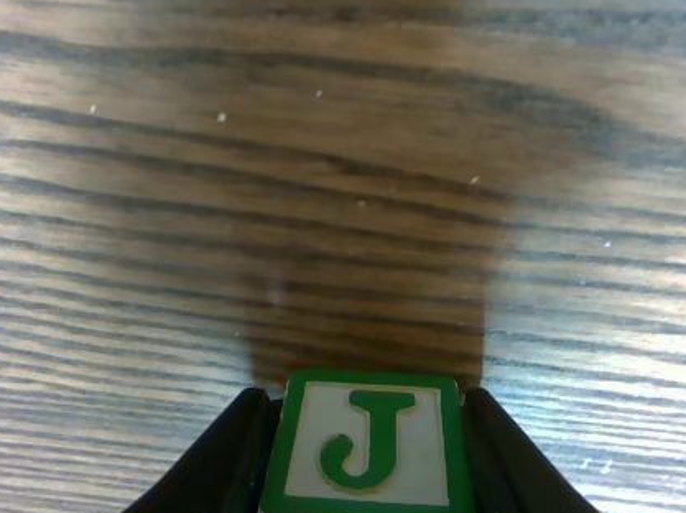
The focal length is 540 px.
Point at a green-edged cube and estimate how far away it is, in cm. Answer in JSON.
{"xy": [369, 467], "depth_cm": 7.9}
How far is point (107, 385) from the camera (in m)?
0.10
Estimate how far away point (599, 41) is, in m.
0.07
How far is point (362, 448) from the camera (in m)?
0.08
